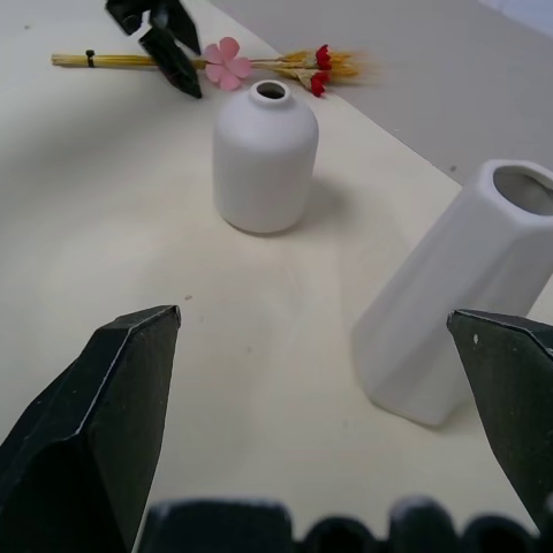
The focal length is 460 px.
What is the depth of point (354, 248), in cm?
34.9
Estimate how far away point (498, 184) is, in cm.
19.1
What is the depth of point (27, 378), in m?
0.253
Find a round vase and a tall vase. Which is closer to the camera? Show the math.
Round vase: pixel (265, 133), depth ≈ 28.5 cm
Tall vase: pixel (490, 252), depth ≈ 18.6 cm
Depths: 18.6 < 28.5
Answer: tall vase
